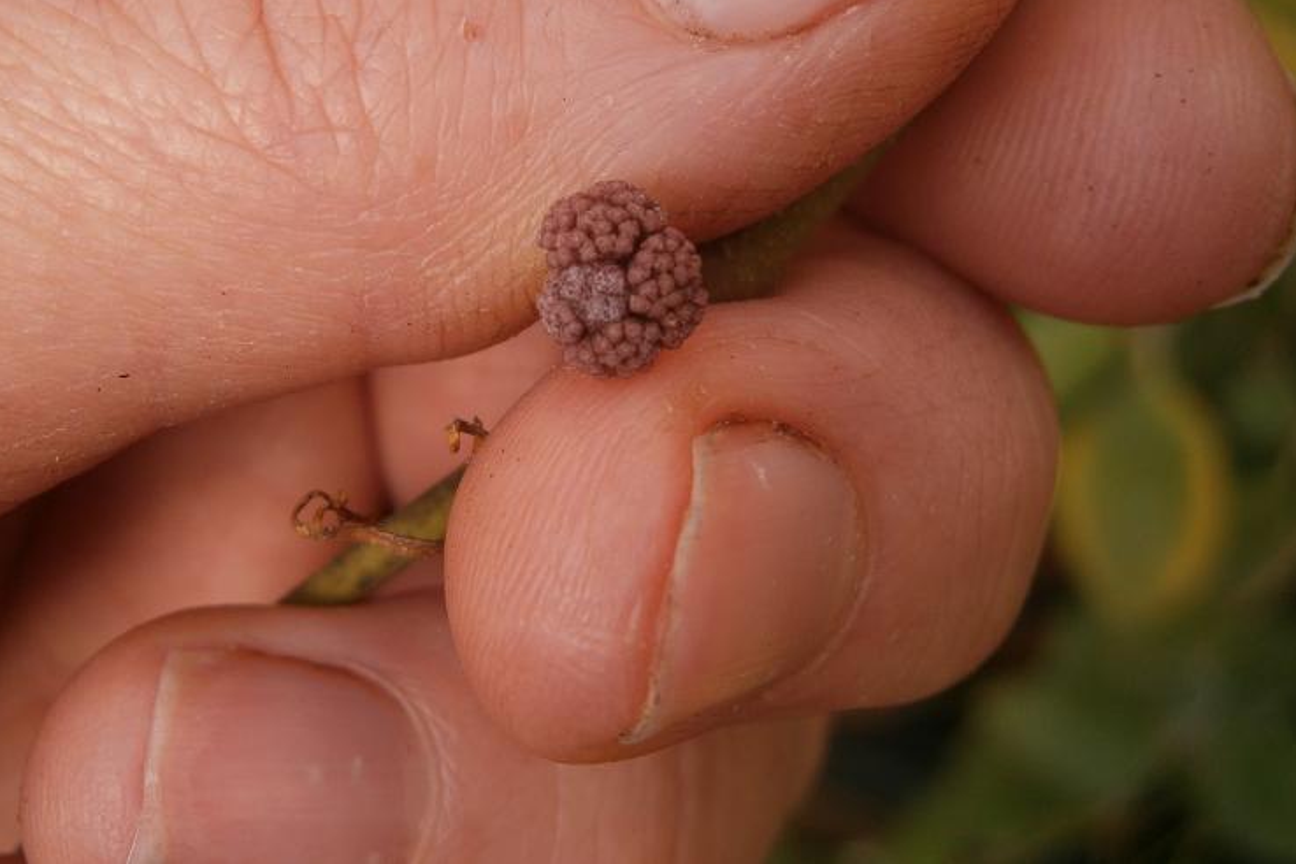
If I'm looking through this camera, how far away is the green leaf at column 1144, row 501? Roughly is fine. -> ~12 centimetres
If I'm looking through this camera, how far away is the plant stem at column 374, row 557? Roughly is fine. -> ~9 centimetres
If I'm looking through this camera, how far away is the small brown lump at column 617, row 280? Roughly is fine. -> ~7 centimetres
